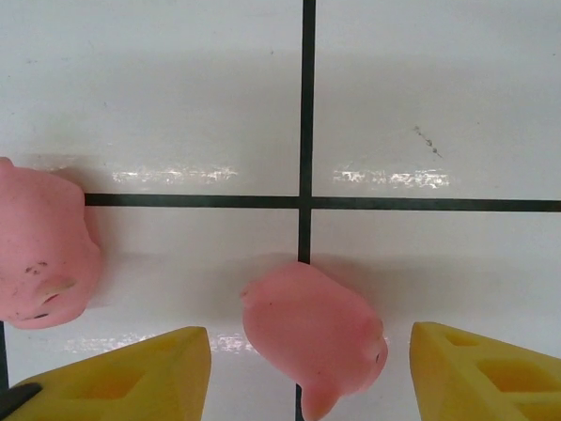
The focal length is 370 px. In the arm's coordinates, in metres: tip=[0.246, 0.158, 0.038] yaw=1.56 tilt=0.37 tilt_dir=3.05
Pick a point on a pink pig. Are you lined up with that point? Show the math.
Pink pig: at (312, 326)
Going straight down, the gripper lands at: (307, 333)
Gap right in the image ~ 0.002 m
Gap up in the image ~ 0.001 m
Image right, in the arm's axes = (cos(yaw), sin(yaw)) = (cos(1.56), sin(1.56)) = (0.011, 1.000)
Image up, in the arm's axes = (-sin(yaw), cos(yaw)) = (-1.000, 0.011)
Move = gap right * image right + gap up * image up = 0.002 * (0.011, 1.000) + 0.001 * (-1.000, 0.011) = (-0.001, 0.002) m
Target = tip + move = (0.246, 0.158) + (-0.001, 0.002) = (0.245, 0.160) m
Length of the move = sqrt((-0.001)**2 + 0.002**2) = 0.002 m
Lined up (within 0.02 m)? 0.002 < 0.02, so yes
